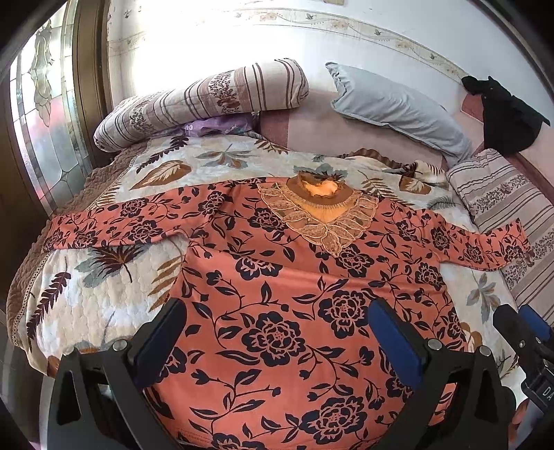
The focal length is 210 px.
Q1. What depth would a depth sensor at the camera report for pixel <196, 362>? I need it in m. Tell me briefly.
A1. Along the camera's viewing axis, pixel <196, 362> is 0.205 m out.

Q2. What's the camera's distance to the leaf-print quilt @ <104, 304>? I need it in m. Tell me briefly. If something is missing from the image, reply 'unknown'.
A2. The z-distance from the camera to the leaf-print quilt @ <104, 304> is 0.233 m.

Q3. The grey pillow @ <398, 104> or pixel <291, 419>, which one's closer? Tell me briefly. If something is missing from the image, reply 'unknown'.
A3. Between pixel <291, 419> and the grey pillow @ <398, 104>, the one more in the foreground is pixel <291, 419>.

